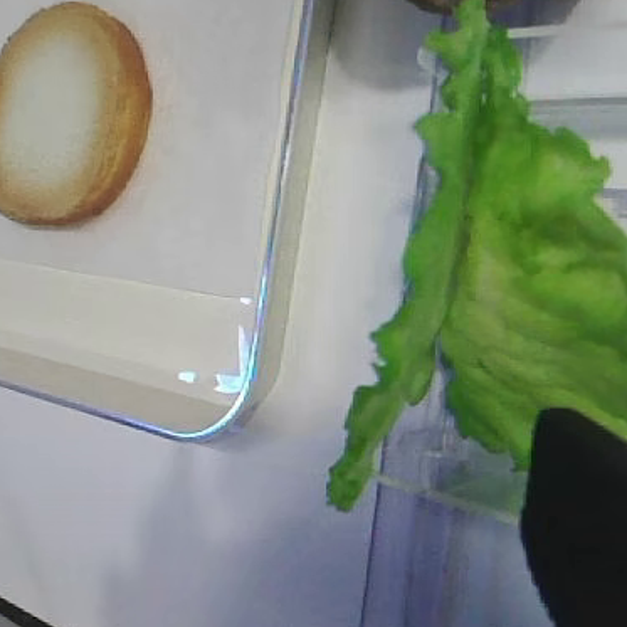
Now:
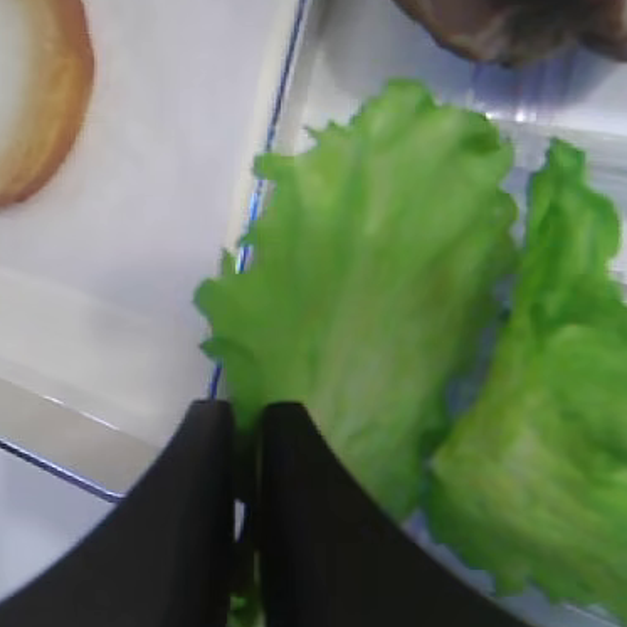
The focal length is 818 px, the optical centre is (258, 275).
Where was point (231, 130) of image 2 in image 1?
[263, 124]
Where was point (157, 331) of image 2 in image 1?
[213, 302]
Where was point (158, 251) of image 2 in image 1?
[211, 234]
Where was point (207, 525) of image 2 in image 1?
on the gripper
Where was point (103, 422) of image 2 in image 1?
[173, 389]
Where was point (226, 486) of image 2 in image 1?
on the gripper
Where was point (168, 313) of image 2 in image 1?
[222, 284]
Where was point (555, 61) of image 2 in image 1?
[515, 22]
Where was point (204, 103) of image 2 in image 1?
[240, 107]
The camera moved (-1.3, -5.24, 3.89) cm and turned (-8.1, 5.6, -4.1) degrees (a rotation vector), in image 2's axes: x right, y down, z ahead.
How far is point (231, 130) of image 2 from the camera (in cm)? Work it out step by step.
Same point in image 1: (263, 124)
Lens distortion: small
Without the rotation = (263, 124) rotated by (8.1, -5.6, 4.1) degrees = (197, -3)
Parallax in y = -3 − 130 = -133 px
Pixels from centre = -3 − 275 = -278 px
Depth = (focal length × move down − pixels from centre × move ahead) ÷ parallax = (818 × (-5.24) − (-278) × 3.89) ÷ (-133) = (-4286.32 − (-1081.42)) ÷ (-133) = -3204.9 ÷ (-133) = 24.1 cm
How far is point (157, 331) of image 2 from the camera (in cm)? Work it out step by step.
Same point in image 1: (213, 302)
Lens distortion: small
Without the rotation = (213, 302) rotated by (8.1, -5.6, 4.1) degrees = (134, 179)
Parallax in y = 179 − 331 = -152 px
Pixels from centre = 179 − 275 = -96 px
Depth = (focal length × move down − pixels from centre × move ahead) ÷ parallax = (818 × (-5.24) − (-96) × 3.89) ÷ (-152) = (-4286.32 − (-373.44)) ÷ (-152) = -3912.88 ÷ (-152) = 25.7 cm
